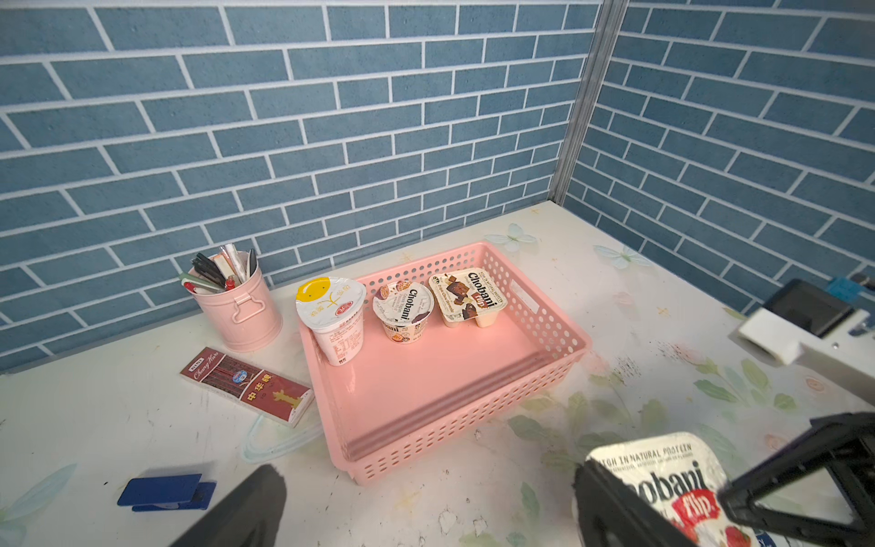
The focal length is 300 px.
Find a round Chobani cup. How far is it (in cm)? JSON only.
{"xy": [402, 299], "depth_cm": 47.8}
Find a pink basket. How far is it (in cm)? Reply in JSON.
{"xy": [396, 401], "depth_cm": 42.0}
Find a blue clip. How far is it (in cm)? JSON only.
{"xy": [177, 492], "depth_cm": 32.2}
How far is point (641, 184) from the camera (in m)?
0.671
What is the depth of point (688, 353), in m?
0.489
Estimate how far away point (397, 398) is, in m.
0.424
